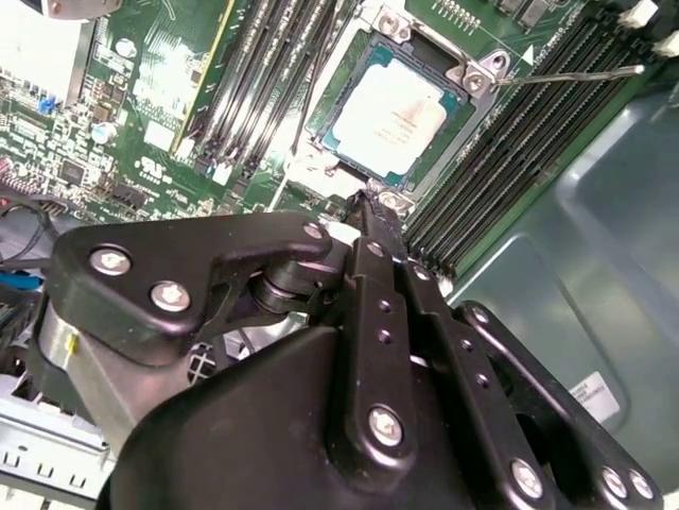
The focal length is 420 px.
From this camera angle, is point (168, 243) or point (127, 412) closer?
point (127, 412)

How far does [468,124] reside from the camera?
0.204m

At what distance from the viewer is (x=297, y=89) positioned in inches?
7.83

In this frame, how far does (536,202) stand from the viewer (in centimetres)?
22.6

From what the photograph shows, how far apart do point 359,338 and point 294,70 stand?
15.3 cm

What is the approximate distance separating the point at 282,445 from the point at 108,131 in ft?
0.673

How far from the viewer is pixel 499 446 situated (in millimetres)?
71

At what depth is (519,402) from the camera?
0.106 m

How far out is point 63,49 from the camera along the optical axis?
188 millimetres

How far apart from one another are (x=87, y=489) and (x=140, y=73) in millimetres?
245

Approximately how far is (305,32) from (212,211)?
0.109m

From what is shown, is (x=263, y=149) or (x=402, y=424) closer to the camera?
(x=402, y=424)

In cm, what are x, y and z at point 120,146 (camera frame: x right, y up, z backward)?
(-11.5, 5.6, -22.1)

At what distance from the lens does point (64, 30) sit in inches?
7.24

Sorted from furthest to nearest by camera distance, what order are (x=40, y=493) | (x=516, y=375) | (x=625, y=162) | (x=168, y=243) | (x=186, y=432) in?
1. (x=40, y=493)
2. (x=625, y=162)
3. (x=516, y=375)
4. (x=168, y=243)
5. (x=186, y=432)

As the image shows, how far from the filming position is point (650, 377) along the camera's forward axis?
13.2cm

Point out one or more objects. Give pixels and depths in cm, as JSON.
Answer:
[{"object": "thin metal lever", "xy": [574, 77], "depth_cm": 14.5}, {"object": "cpu socket", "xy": [469, 75], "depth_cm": 18.8}]

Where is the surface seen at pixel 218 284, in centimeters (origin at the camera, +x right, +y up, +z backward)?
(-2.7, -0.7, -9.5)
